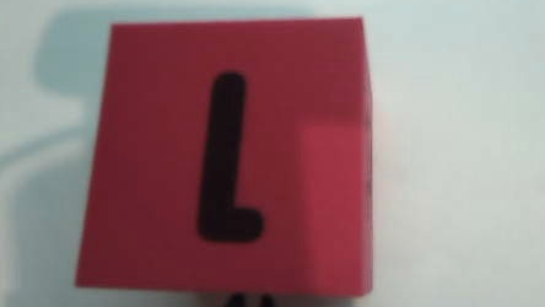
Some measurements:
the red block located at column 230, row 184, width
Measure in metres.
About 0.046 m.

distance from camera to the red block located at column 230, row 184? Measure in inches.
About 3.5 in.

